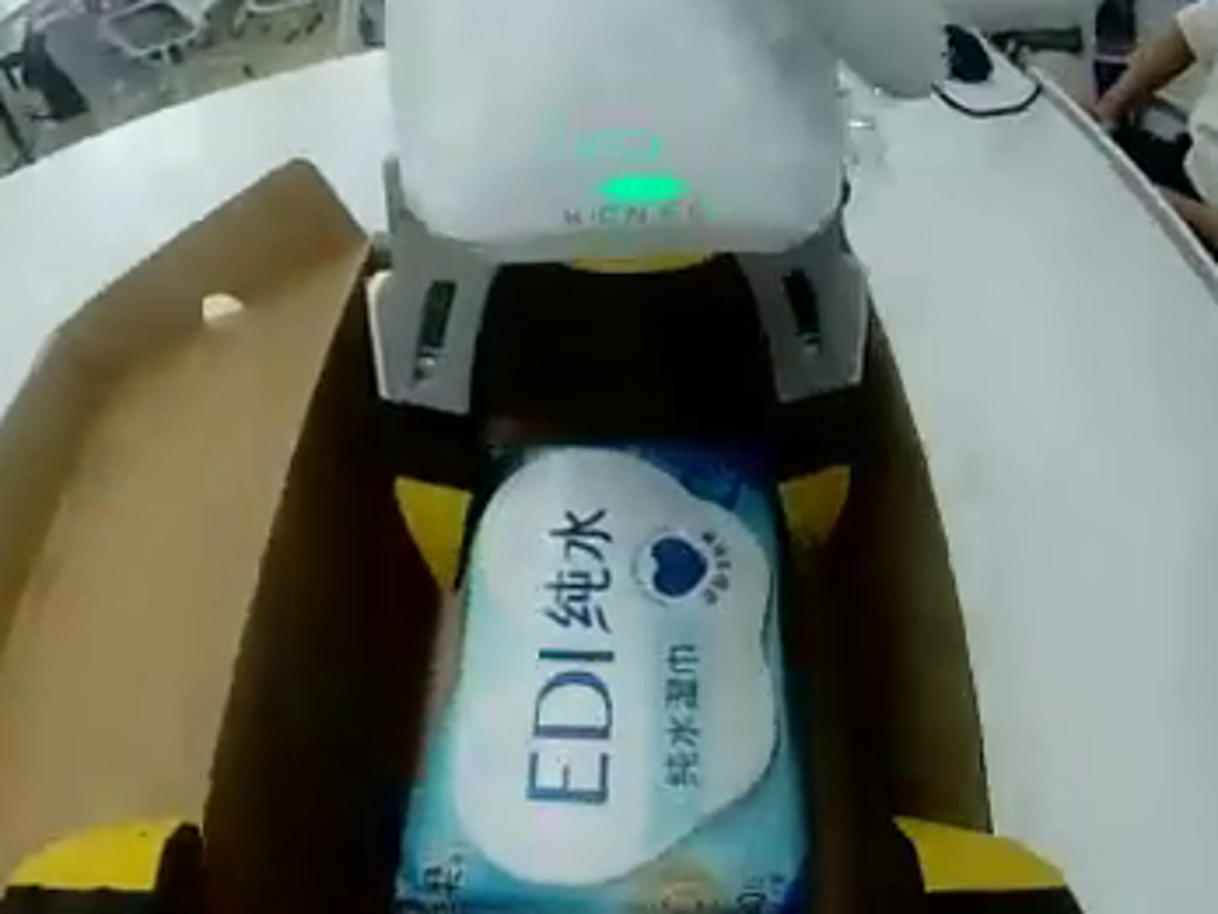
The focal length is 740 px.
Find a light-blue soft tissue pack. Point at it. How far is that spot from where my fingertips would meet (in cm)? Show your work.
Where the fingertips would meet: at (508, 803), depth: about 12.4 cm
Light-blue soft tissue pack: at (610, 772), depth: about 14.8 cm
Forward = object depth - fingertip depth = 14.8 - 12.4 = 2.4 cm
Right of the fingertips: about 2.1 cm
Down from the fingertips: about 0.3 cm
Distance = sqrt(forward^2 + right^2 + down^2) = sqrt(2.4^2 + 2.1^2 + 0.3^2) = 3.2 cm
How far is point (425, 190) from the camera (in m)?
0.090
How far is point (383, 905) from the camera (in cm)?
19.3
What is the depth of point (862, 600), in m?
0.191
